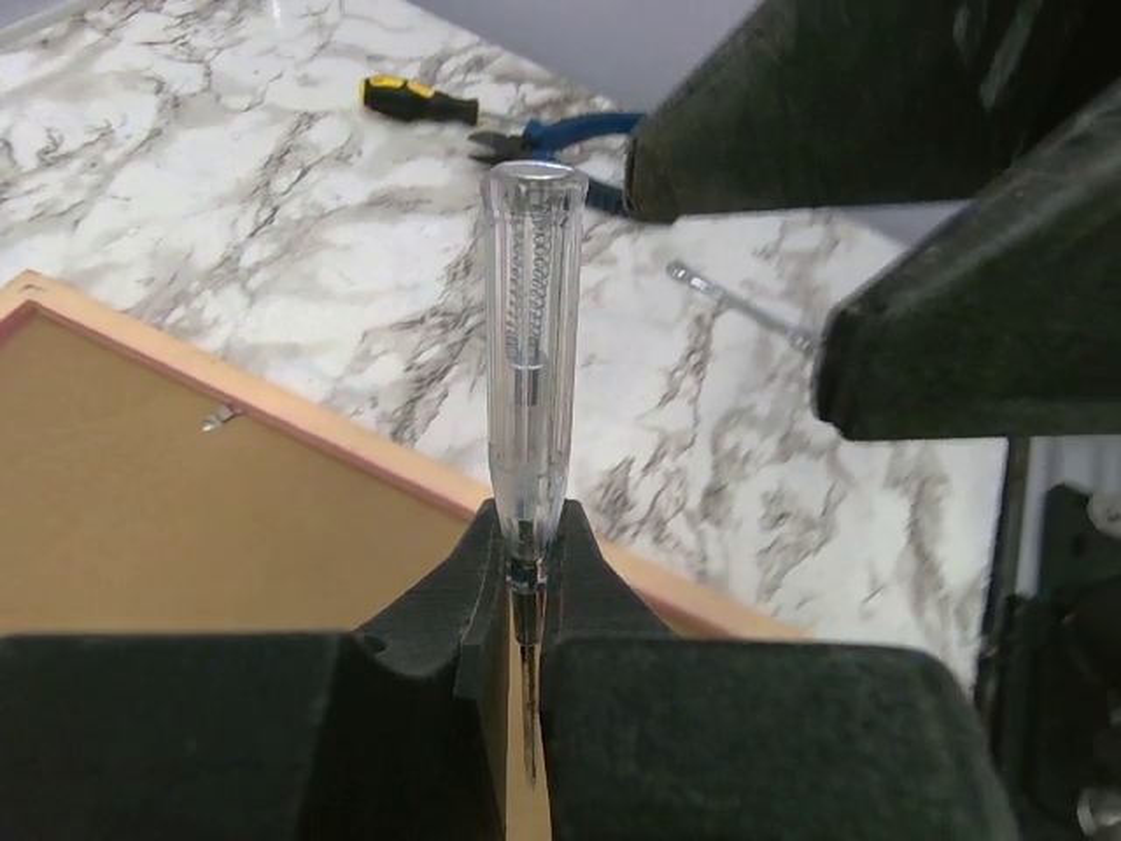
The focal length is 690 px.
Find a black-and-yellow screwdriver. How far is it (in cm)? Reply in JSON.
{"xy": [407, 100], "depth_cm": 47.7}
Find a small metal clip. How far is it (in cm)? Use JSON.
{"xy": [228, 412], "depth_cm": 33.4}
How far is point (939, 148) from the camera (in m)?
0.113
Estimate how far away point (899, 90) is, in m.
0.106
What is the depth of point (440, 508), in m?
0.330
